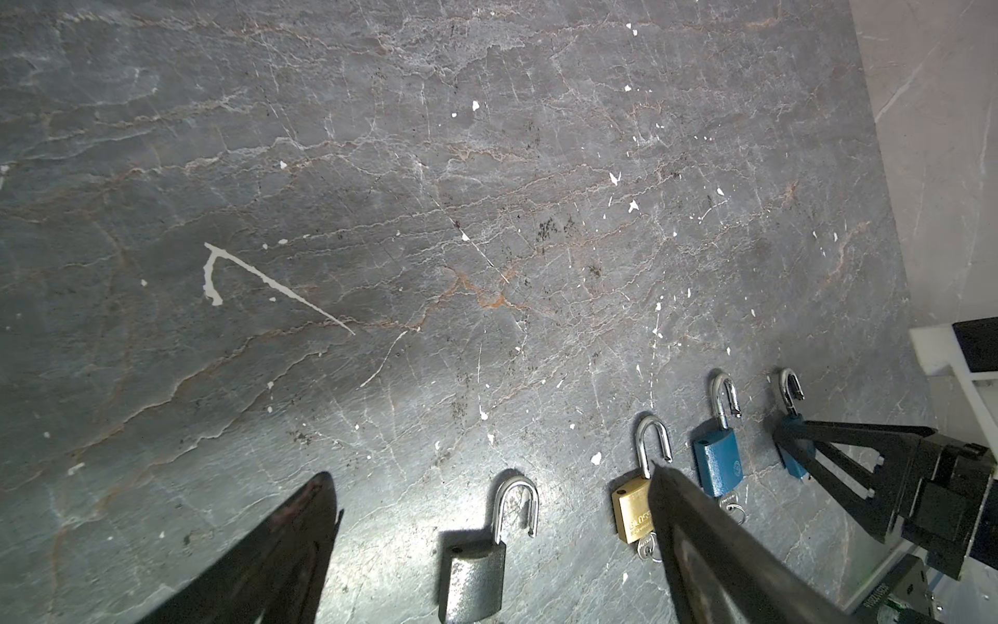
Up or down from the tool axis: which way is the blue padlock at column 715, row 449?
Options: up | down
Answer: down
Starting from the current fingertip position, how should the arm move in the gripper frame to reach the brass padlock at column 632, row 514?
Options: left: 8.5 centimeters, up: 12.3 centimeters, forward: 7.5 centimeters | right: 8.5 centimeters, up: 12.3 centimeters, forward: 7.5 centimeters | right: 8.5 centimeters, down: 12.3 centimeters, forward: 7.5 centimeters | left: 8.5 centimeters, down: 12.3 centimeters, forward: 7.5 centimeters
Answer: right: 8.5 centimeters, down: 12.3 centimeters, forward: 7.5 centimeters
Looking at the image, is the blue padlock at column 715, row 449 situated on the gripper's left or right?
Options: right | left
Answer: right
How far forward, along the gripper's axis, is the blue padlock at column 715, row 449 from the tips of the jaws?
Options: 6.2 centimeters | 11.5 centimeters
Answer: 11.5 centimeters
